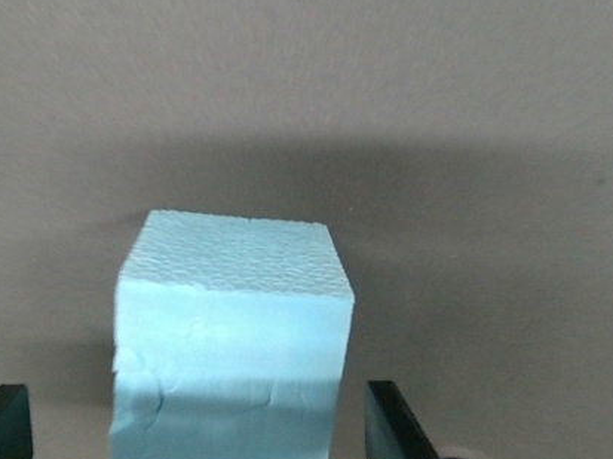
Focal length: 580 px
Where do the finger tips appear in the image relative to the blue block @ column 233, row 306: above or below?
below
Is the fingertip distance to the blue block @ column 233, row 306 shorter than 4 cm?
no
